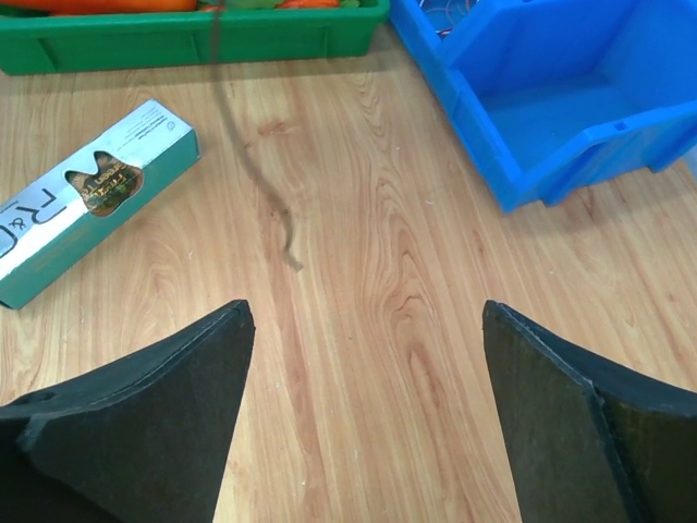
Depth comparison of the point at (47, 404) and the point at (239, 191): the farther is the point at (239, 191).
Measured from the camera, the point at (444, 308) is 38 cm away.
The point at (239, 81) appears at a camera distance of 46 cm.
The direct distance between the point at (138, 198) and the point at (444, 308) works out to 26 cm.
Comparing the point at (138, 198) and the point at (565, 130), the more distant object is the point at (565, 130).
